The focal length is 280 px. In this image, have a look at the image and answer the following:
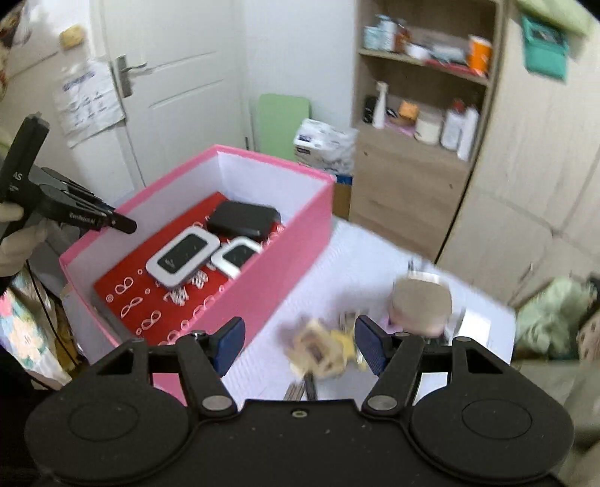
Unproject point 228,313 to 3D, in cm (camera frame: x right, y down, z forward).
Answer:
(-5.9, 4.9, 23.4)

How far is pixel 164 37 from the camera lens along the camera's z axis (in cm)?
88.3

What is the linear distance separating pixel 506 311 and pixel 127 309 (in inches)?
19.65

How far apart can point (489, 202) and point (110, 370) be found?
1030 mm

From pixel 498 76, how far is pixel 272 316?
91.0cm

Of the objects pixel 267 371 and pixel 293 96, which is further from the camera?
pixel 293 96

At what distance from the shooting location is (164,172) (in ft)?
4.329

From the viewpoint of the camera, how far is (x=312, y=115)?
4.707 feet

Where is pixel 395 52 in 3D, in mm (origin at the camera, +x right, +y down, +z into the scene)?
(347, -726, 744)

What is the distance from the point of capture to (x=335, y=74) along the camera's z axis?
1.175m

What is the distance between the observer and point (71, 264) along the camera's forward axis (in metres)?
0.257

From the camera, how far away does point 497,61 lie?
50.3 cm

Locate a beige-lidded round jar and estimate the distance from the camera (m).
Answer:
(420,304), 0.283 m

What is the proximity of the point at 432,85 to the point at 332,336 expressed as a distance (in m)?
1.131

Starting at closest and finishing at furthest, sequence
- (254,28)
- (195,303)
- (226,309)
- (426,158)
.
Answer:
1. (226,309)
2. (195,303)
3. (426,158)
4. (254,28)

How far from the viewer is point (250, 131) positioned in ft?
5.597

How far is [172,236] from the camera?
0.362 meters

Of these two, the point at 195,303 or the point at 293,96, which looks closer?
the point at 195,303
